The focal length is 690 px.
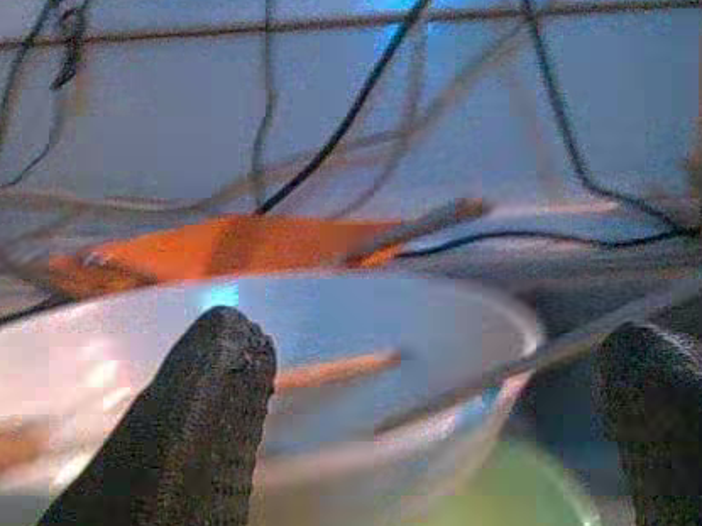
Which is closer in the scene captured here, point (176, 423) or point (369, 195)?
point (176, 423)

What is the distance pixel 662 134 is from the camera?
1.815ft

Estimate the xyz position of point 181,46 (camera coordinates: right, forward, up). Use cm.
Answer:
(-13.3, 55.6, 17.0)

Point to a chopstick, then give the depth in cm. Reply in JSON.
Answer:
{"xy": [330, 369], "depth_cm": 22.0}

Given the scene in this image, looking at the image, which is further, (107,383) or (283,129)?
(283,129)

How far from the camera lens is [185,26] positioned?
543 millimetres

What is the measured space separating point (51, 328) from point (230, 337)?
0.525ft

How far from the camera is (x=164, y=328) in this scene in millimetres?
248

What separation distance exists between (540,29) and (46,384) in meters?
0.463

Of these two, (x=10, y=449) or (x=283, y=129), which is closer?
(x=10, y=449)

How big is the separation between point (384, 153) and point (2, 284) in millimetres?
321

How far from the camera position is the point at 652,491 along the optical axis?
0.083 meters

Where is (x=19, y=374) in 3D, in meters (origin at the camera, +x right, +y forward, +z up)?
(-0.100, 0.209, -0.034)

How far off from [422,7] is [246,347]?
1.474 feet

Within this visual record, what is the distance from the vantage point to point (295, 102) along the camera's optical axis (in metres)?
0.559

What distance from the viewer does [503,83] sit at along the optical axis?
55.4 cm

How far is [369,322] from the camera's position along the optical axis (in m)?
0.239

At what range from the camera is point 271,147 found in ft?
1.855
